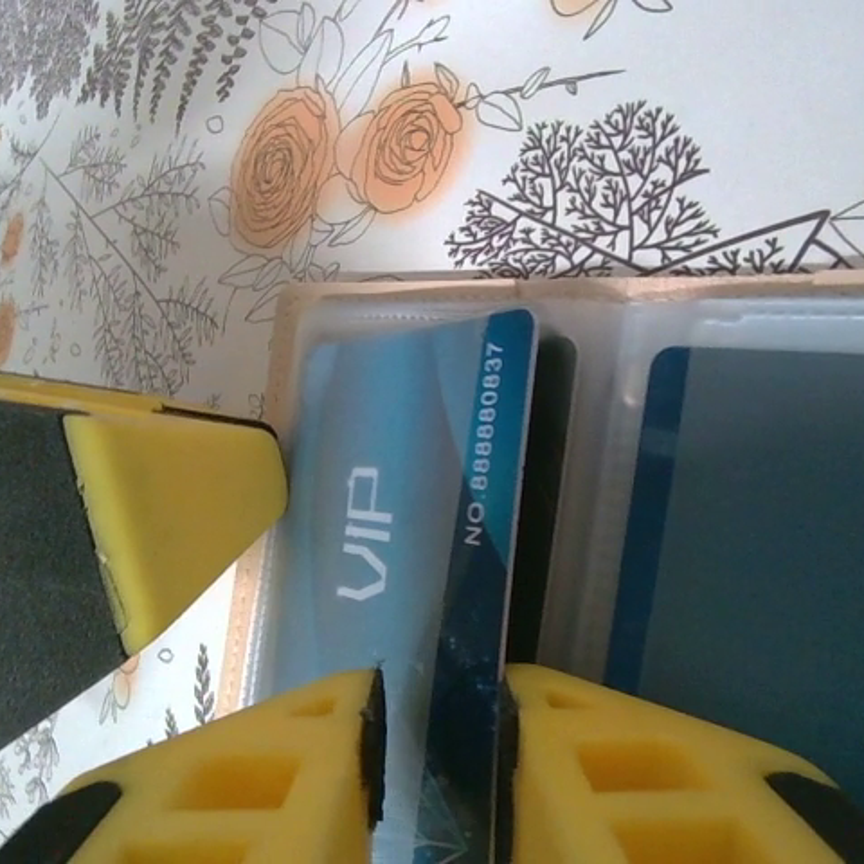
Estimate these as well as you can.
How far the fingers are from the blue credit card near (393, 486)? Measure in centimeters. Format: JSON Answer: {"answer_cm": 3.2}
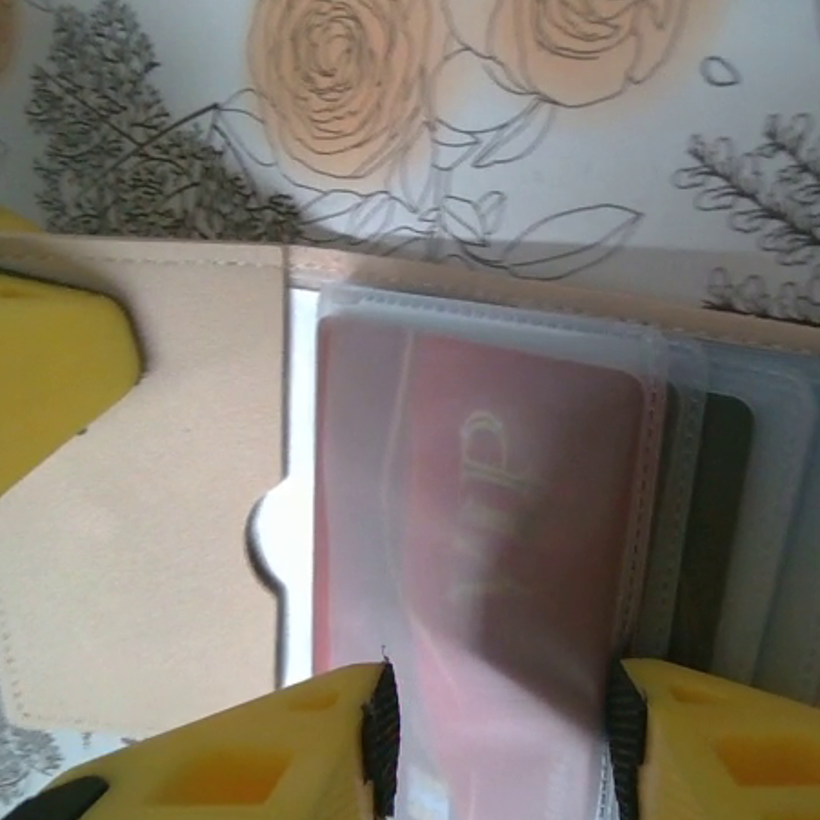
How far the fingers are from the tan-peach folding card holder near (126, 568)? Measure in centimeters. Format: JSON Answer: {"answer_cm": 8.4}
